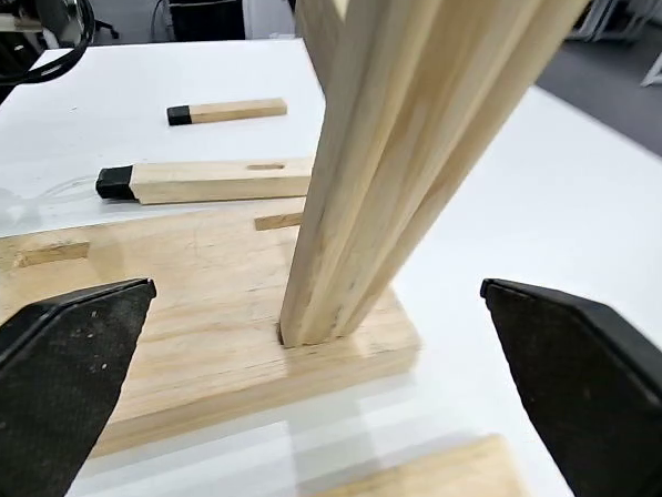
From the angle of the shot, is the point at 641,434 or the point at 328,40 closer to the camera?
the point at 641,434

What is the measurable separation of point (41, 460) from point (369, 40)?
10.3cm

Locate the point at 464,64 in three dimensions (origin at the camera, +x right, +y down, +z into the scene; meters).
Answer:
(0.027, -0.038, 0.073)

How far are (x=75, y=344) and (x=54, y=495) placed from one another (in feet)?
0.095

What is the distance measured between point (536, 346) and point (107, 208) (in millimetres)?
294

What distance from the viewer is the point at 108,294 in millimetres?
76

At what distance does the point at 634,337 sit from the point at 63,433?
11.6 cm

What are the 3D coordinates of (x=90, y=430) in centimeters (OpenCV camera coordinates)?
(-5.6, 4.3, 7.5)

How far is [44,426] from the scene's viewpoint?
0.067m

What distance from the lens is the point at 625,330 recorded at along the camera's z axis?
6.2cm

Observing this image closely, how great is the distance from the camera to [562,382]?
0.069 meters

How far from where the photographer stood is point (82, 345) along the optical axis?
7.1 cm

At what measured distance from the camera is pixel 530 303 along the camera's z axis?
78mm

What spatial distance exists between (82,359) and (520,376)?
102 millimetres

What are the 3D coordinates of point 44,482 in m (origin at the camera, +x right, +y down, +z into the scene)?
(-0.056, 0.045, 0.060)

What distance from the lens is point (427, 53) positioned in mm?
67

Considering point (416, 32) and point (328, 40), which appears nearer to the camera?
point (416, 32)

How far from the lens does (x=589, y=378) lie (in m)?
0.063

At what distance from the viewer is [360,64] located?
2.67 inches
